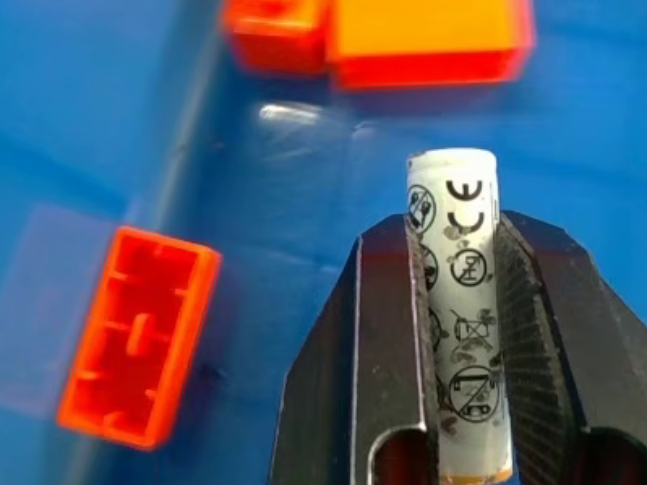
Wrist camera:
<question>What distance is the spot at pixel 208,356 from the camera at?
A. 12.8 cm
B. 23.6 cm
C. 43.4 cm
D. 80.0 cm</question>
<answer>A</answer>
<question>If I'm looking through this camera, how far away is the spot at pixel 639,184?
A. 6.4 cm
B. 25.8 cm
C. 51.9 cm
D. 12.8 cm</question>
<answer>D</answer>
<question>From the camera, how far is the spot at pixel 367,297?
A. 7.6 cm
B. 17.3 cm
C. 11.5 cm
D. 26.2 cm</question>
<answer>A</answer>
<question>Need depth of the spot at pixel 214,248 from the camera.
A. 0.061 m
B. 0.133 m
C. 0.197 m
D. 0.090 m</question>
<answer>B</answer>
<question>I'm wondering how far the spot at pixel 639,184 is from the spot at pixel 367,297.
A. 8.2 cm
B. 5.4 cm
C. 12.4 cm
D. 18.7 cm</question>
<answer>A</answer>
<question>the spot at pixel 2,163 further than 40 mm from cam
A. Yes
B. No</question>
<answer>A</answer>
